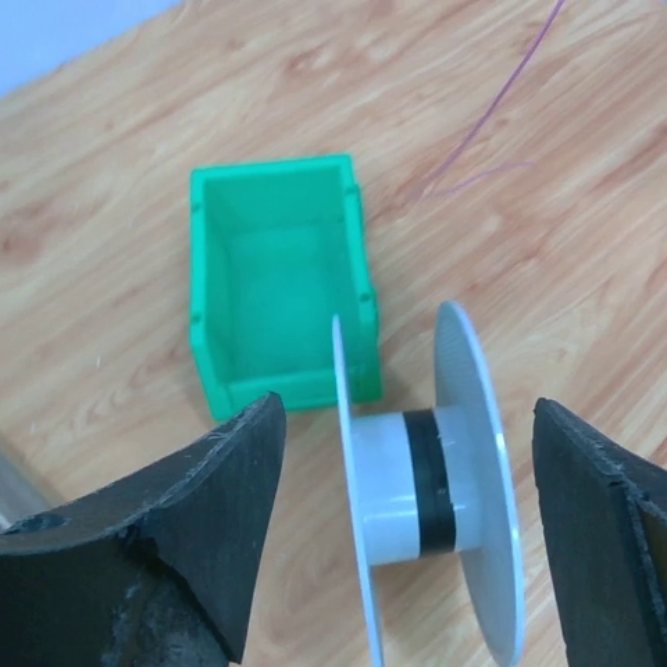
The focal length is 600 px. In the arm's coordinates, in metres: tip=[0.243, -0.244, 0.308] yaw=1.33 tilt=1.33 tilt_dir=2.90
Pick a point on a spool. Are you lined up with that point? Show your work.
Spool: at (432, 496)
Where the gripper would land if it went straight down: (402, 516)
Gap right in the image ≈ 0.015 m
Gap up in the image ≈ 0.010 m
Image right, in the arm's axes = (cos(yaw), sin(yaw)) = (cos(1.33), sin(1.33)) = (0.238, 0.971)
Image up, in the arm's axes = (-sin(yaw), cos(yaw)) = (-0.971, 0.238)
Move = gap right × image right + gap up × image up = 0.015 × (0.238, 0.971) + 0.010 × (-0.971, 0.238) = (-0.006, 0.017) m
Goal = tip + move = (0.243, -0.244) + (-0.006, 0.017) = (0.237, -0.227) m
Length of the move = √((-0.006)² + 0.017²) = 0.018 m
Lined up (within 0.02 m)? 0.018 < 0.02, so yes
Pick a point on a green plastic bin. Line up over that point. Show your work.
Green plastic bin: at (277, 218)
Where the gripper would land if it went straight down: (402, 516)
Gap right in the image ≈ -0.107 m
Gap up in the image ≈ 0.256 m
Image right, in the arm's axes = (cos(yaw), sin(yaw)) = (cos(1.33), sin(1.33)) = (0.238, 0.971)
Image up, in the arm's axes = (-sin(yaw), cos(yaw)) = (-0.971, 0.238)
Move = gap right × image right + gap up × image up = -0.107 × (0.238, 0.971) + 0.256 × (-0.971, 0.238) = (-0.274, -0.043) m
Goal = tip + move = (0.243, -0.244) + (-0.274, -0.043) = (-0.031, -0.287) m
Length of the move = √((-0.274)² + (-0.043)²) = 0.277 m
Lined up already (within 0.02 m)? 0.277 ≥ 0.02, so no
